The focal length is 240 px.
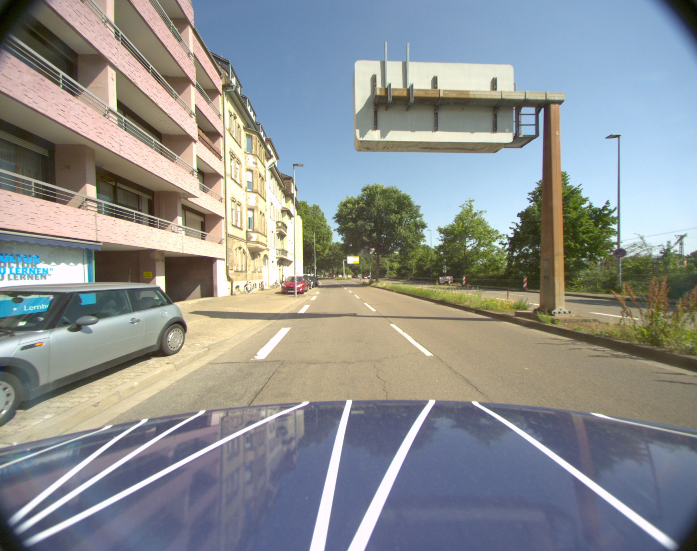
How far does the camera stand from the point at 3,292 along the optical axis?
233 inches

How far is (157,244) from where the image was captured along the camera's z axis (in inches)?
415

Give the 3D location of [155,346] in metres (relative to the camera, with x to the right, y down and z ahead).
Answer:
(-3.45, 1.21, 4.34)

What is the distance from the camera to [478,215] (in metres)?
38.0

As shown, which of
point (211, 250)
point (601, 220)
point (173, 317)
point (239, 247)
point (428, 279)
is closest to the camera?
point (173, 317)

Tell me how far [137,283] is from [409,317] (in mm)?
13020

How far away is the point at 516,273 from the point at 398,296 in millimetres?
20316

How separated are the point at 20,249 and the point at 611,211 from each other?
3366cm

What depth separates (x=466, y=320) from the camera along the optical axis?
8.01 metres

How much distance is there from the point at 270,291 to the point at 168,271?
29.2 ft

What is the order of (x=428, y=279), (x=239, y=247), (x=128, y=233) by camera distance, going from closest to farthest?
(x=128, y=233) → (x=239, y=247) → (x=428, y=279)

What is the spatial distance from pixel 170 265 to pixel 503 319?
18811 mm

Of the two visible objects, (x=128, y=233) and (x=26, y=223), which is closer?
(x=26, y=223)

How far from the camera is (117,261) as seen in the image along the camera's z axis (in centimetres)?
1193

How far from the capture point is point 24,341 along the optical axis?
2.74 metres

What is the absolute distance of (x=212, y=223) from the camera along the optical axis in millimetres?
16483

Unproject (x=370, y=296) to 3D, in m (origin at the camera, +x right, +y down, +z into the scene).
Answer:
(1.56, 1.33, 18.21)

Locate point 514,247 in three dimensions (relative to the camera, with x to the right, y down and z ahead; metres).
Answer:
(18.58, -3.49, 27.61)

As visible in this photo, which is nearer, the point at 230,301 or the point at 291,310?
the point at 291,310

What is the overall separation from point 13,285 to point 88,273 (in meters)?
1.83

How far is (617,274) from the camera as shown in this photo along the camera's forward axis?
622 inches

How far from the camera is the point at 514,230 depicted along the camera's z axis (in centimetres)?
2294

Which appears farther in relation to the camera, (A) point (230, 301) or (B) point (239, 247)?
(B) point (239, 247)
